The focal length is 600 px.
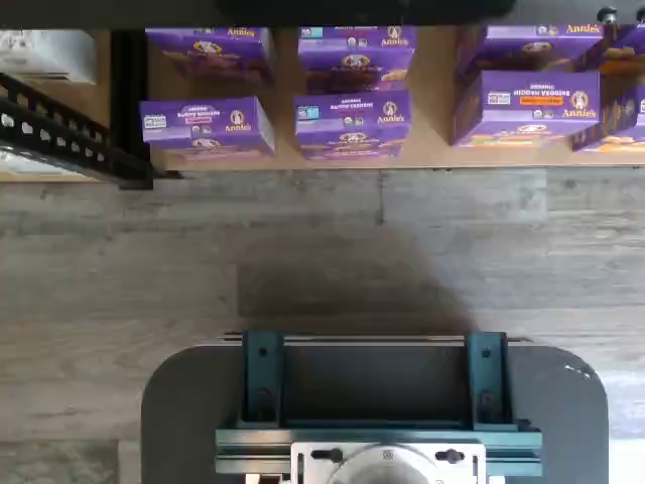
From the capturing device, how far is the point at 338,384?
0.678 m

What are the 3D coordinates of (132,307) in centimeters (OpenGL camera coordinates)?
(-33.2, -9.0, -101.7)

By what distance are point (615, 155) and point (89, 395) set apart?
926 millimetres

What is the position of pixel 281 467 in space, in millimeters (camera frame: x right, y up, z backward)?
(-49, -211, -601)

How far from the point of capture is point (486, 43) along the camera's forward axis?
2.407ft

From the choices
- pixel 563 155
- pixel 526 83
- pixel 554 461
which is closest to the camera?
pixel 554 461

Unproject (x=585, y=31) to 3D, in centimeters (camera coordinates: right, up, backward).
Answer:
(29.7, 25.8, -71.6)

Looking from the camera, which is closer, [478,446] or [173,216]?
[478,446]

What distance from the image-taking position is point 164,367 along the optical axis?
67.2 cm

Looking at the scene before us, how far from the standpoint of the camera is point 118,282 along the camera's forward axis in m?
1.018

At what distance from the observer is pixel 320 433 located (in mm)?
593

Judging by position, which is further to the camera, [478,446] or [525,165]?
[525,165]

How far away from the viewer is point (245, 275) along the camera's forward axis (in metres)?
1.010

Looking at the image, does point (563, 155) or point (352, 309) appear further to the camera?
point (352, 309)

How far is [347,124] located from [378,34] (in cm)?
11.9

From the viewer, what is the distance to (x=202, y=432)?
670mm

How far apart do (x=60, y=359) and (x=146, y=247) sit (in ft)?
0.772

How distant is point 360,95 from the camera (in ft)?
2.371

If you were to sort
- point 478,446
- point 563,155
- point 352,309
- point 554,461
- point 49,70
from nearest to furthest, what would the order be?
point 478,446
point 554,461
point 49,70
point 563,155
point 352,309

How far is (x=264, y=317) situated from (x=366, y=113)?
1.392 feet

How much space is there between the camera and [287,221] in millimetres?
1008

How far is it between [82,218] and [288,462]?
62.1 centimetres

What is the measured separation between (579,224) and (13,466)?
1.020 meters
